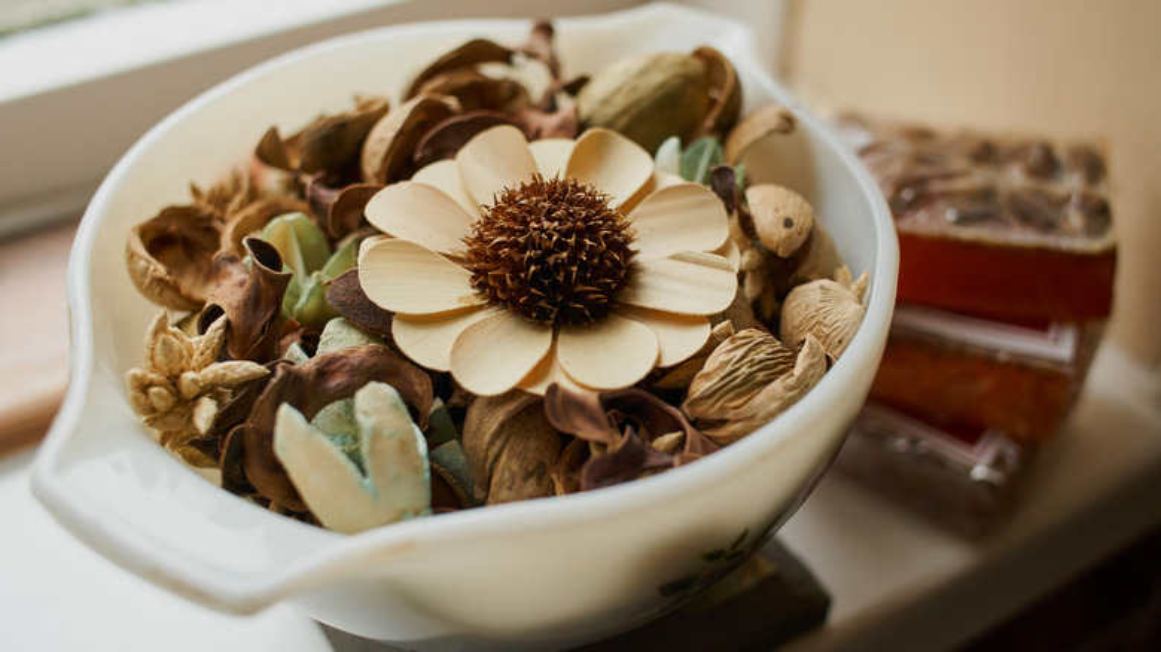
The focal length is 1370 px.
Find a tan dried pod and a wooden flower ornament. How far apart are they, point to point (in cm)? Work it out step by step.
Tan dried pod: pixel (750, 383), depth ≈ 27.6 cm
Wooden flower ornament: pixel (547, 262), depth ≈ 28.4 cm
Gap in the image plane ≈ 4.8 cm
Depth gap = 28.4 - 27.6 = 0.8 cm
Straight-line distance = sqrt(gap in the image plane^2 + depth gap^2) = sqrt(4.8^2 + 0.8^2) = 4.9 cm
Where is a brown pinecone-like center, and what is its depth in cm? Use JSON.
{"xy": [551, 252], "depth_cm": 28.6}
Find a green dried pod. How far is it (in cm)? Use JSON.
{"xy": [649, 97], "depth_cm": 34.3}
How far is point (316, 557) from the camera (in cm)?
24.2
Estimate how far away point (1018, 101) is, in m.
0.501
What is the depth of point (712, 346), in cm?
28.9
